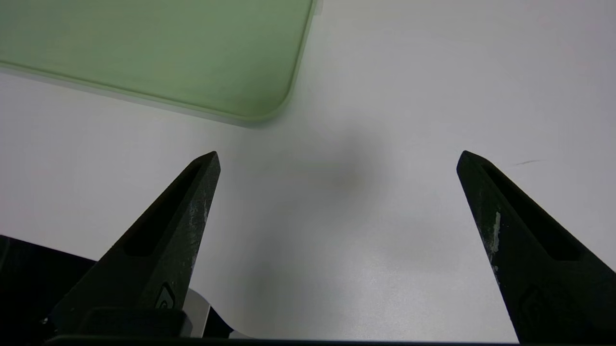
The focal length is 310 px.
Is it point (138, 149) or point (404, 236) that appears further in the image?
point (138, 149)

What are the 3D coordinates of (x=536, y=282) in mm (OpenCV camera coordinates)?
(54, 26, 74)

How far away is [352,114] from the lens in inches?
10.23

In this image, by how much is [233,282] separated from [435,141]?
0.655 feet

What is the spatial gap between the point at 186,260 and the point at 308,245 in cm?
16.9

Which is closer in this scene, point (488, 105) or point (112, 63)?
point (488, 105)

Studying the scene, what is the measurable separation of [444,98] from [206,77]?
0.664 feet

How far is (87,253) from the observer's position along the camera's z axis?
26.0 centimetres

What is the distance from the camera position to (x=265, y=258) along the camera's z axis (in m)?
0.25

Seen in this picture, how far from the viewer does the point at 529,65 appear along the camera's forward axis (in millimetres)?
256

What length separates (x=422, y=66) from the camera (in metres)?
0.26

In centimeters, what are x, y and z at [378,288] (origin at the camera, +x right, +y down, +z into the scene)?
(5.3, 8.9, 24.3)

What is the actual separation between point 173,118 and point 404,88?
0.20 metres

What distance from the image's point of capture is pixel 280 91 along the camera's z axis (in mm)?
264

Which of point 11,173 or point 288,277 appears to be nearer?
point 288,277

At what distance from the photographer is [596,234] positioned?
0.783ft

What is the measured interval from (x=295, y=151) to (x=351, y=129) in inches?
1.93

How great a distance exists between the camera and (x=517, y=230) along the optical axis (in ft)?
0.27

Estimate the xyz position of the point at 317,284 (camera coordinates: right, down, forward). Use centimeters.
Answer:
(0.5, 8.7, 24.6)

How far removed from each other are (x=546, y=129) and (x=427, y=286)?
159 millimetres

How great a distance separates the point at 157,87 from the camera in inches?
10.68
